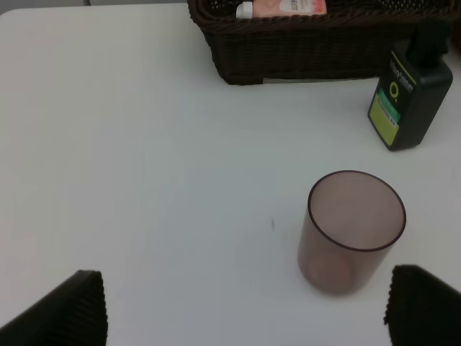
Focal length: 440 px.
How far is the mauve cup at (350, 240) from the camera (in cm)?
35.4
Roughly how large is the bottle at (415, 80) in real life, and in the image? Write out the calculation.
Real span ≈ 13.5 cm
Endpoints: (389, 148), (438, 21)
Span in pixels = √((438 - 389)² + (148 - 21)²) = 136 px
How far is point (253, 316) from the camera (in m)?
0.355
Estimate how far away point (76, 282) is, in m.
0.098
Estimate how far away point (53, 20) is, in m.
0.626
